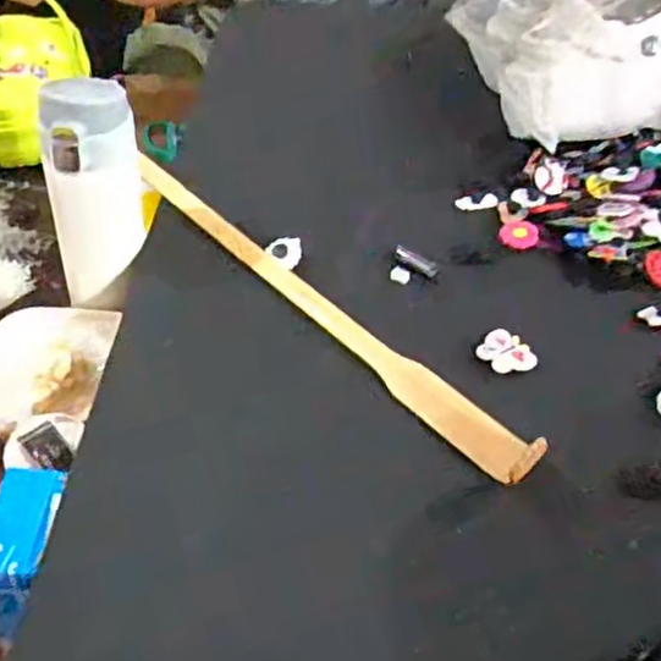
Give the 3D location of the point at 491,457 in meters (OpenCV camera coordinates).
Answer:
(0.086, 0.070, 0.411)

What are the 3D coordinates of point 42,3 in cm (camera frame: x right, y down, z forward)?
(-32.6, -36.6, 83.7)

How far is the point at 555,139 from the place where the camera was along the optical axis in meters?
0.579

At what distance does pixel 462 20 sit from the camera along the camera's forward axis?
29.43 inches

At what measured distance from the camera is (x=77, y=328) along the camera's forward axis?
1.776 ft

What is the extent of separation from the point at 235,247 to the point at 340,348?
120mm

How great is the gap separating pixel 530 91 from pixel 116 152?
321 millimetres

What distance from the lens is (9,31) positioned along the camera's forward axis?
79.9cm

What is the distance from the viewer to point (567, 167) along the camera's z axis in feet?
1.977

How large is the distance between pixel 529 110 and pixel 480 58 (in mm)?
123

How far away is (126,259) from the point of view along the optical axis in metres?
0.546

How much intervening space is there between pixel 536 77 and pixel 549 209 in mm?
104

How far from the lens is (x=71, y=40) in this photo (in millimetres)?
866

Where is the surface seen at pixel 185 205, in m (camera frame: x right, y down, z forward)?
(-0.116, -0.096, 0.585)

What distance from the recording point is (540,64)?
0.593 m

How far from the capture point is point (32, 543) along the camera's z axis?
38.3cm
